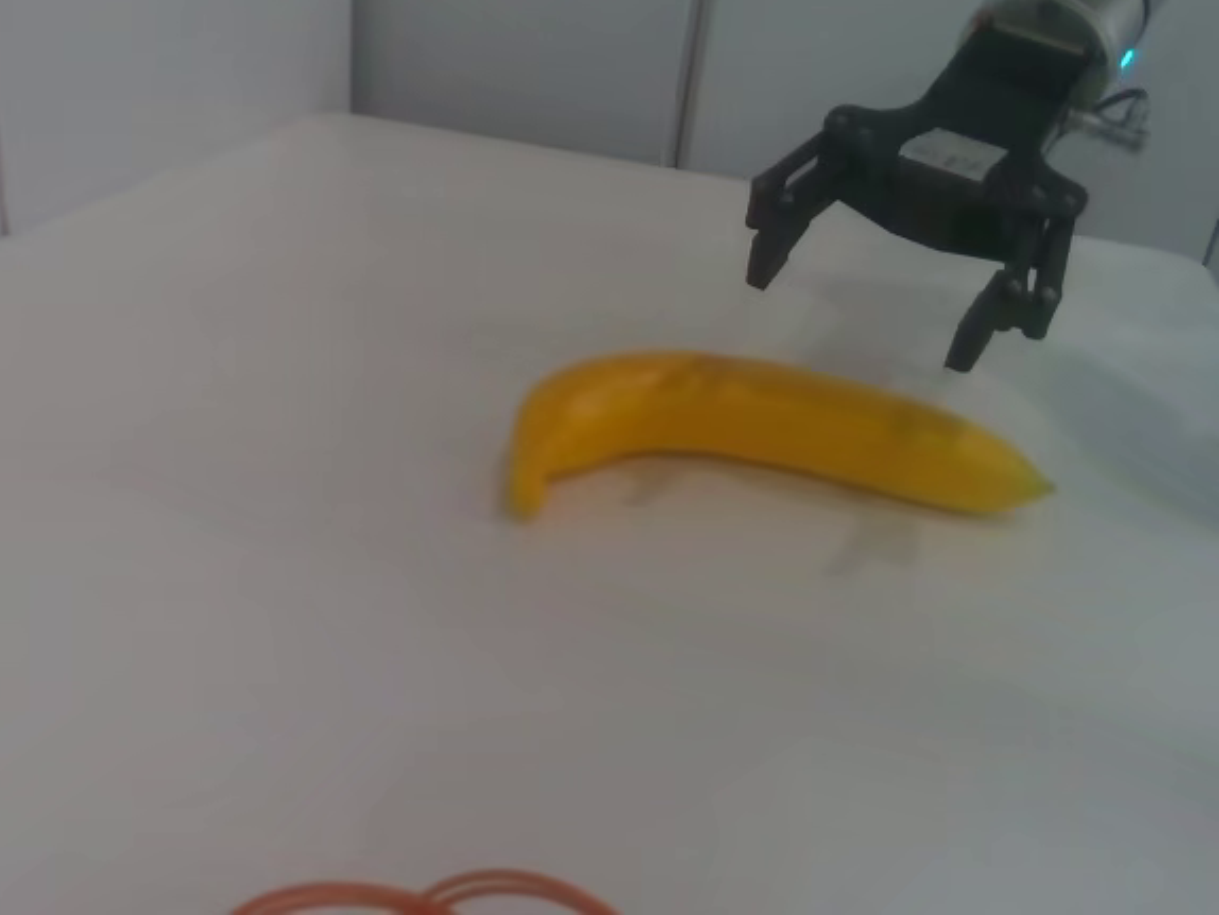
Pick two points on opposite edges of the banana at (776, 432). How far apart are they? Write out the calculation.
Real span ≈ 16.9 cm
Edges: (510, 434), (990, 432)
Span in the image = √((990 − 510)² + (434 − 432)²) = 480 px
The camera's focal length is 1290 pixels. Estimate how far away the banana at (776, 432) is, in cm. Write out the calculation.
Distance = focal length × real span ÷ span in the image = 1290 × 16.9 ÷ 480 = 45.4 cm
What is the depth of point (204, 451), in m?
0.462
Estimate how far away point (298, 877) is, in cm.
28.8
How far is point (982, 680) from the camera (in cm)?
37.2
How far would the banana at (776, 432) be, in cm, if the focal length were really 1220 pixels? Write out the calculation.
Distance = focal length × real span ÷ span in the image = 1220 × 16.9 ÷ 480 = 43.0 cm
